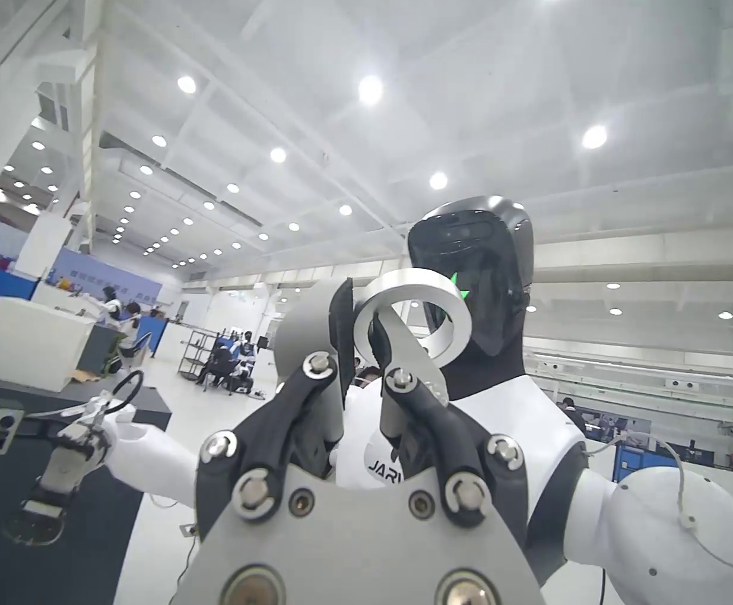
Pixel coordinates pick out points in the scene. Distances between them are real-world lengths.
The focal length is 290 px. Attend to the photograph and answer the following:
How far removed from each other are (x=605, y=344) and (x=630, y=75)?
14.853 feet

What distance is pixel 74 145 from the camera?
4600 mm

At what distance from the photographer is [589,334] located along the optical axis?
205.76 inches

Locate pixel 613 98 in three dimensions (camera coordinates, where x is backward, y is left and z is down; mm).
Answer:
(-2497, -2328, -1921)

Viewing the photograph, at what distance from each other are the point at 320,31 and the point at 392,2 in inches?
29.53

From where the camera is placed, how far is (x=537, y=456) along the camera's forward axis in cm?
28.1

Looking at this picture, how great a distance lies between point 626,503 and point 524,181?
4.194 metres

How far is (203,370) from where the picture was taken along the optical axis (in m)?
5.087

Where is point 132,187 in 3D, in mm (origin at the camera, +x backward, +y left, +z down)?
(-5846, 5091, -2499)

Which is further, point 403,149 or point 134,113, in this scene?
point 134,113

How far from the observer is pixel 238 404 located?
4.819 m

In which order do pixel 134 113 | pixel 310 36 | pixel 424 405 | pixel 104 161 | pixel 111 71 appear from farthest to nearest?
pixel 104 161 > pixel 134 113 > pixel 111 71 > pixel 310 36 > pixel 424 405

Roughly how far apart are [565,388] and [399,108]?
18.782ft

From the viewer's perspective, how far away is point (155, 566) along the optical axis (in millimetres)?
1298

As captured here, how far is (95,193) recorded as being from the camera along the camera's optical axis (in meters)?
6.063

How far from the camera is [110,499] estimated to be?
870 millimetres

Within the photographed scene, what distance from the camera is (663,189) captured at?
120.99 inches

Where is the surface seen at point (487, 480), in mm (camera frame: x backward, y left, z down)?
(-69, -30, 44)

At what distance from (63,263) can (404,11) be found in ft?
23.496

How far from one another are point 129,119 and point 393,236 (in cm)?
486.7

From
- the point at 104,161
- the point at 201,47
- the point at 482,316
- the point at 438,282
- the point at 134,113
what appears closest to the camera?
the point at 438,282

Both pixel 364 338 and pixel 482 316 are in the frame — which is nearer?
pixel 364 338

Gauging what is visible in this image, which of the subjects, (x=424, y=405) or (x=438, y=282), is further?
(x=438, y=282)
